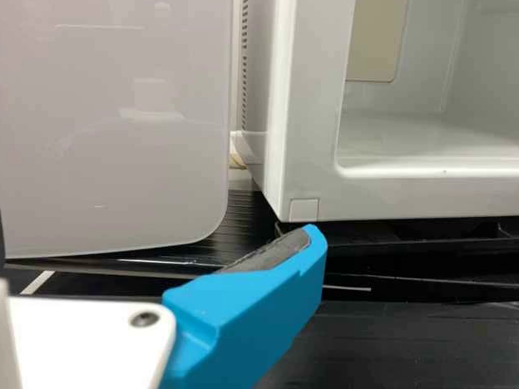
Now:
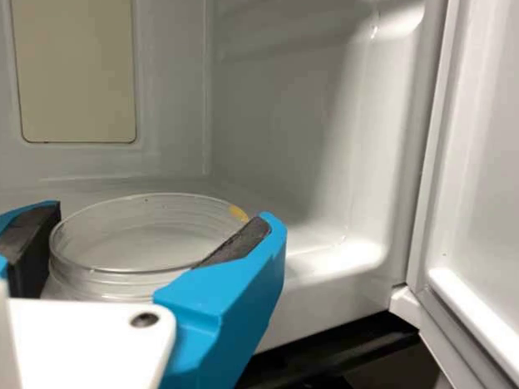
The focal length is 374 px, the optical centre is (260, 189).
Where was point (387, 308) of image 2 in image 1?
out of view
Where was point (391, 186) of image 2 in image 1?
out of view
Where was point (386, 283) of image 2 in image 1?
out of view
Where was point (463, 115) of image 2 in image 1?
out of view
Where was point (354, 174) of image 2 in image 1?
out of view
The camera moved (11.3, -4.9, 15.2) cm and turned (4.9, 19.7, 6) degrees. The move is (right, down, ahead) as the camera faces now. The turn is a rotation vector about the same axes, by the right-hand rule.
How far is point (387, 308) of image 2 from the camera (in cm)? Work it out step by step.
In image 1: out of view, so can't triangulate
Depth by eye ≈ 21.2 cm
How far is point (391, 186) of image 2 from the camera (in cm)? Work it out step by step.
In image 1: out of view, so can't triangulate
Depth by eye ≈ 20.4 cm
